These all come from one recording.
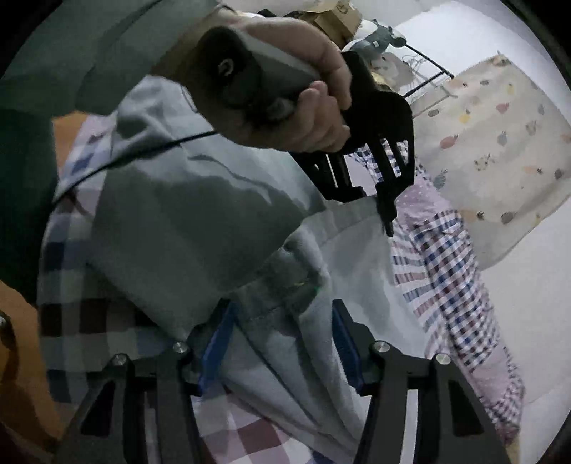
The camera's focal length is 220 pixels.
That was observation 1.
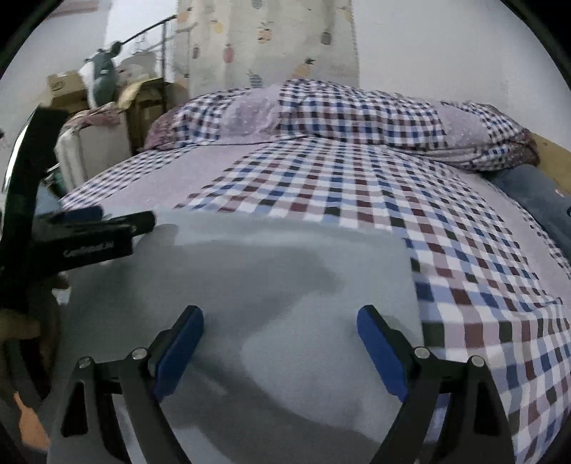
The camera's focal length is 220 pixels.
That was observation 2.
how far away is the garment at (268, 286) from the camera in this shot 136 mm
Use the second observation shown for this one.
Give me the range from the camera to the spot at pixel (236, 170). 473 mm
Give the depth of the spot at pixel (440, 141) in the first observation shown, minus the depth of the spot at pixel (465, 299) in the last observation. 880 mm
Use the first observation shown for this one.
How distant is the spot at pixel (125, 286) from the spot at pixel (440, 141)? 1636 mm
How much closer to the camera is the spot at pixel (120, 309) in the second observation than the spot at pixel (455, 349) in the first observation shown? 454 mm
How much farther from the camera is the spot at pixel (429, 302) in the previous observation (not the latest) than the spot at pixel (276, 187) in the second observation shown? 201 mm
